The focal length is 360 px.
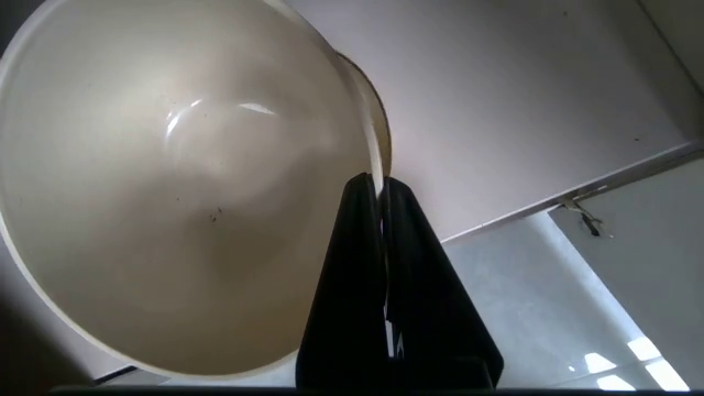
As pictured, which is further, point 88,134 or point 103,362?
point 103,362

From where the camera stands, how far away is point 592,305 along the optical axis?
510 millimetres

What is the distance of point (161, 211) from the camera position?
0.19m

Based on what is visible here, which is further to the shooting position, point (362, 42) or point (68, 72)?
point (362, 42)

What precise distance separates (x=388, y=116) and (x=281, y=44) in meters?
0.08

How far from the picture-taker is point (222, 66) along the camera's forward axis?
18.1cm

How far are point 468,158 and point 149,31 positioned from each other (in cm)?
17.3

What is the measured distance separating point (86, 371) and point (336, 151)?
9.60 inches

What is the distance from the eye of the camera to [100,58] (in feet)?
0.53

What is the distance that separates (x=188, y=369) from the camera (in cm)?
15.5

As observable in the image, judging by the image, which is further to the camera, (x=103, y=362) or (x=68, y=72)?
(x=103, y=362)

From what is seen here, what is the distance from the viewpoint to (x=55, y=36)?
0.480ft

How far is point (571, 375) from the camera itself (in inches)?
19.94

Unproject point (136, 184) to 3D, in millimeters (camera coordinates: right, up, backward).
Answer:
(-111, 7, -188)

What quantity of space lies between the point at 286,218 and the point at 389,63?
117mm

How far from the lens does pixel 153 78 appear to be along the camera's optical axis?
0.583 feet

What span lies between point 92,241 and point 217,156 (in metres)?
0.07

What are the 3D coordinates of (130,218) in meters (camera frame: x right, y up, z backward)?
(-0.113, -0.010, -0.184)

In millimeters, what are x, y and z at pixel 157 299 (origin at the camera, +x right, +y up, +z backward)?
(-94, -50, -176)

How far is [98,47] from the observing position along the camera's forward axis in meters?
0.16

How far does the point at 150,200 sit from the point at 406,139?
0.485 ft
